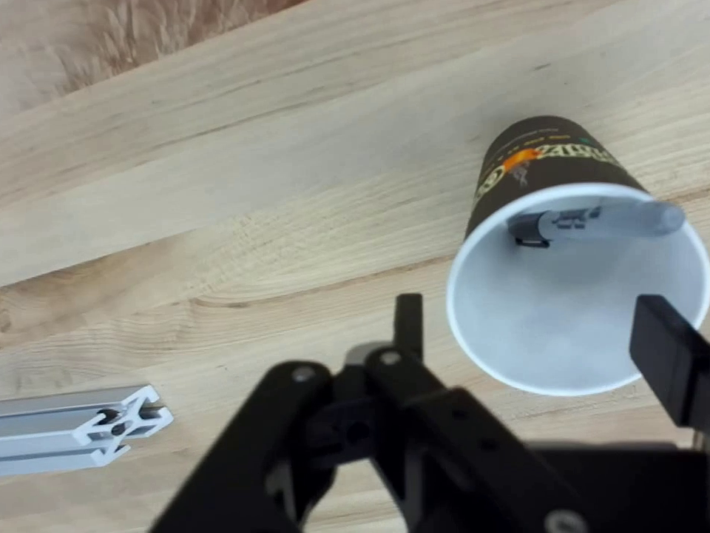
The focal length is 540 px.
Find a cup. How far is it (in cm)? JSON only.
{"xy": [553, 159], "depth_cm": 19.6}
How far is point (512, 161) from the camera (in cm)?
21.2
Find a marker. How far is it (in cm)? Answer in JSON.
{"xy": [599, 221], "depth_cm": 18.4}
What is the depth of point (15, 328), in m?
0.36
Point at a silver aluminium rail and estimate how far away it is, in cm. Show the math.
Position in the image: (52, 433)
Opposite edges: (58, 395), (66, 470)
Size in the image = sqrt((66 - 58)**2 + (470 - 395)**2) = 75 px
Real size ~ 5.2 cm
Depth = focal length * real size / size in the image = 540 * 5.2 / 75 = 37.4 cm
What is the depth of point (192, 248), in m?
0.31
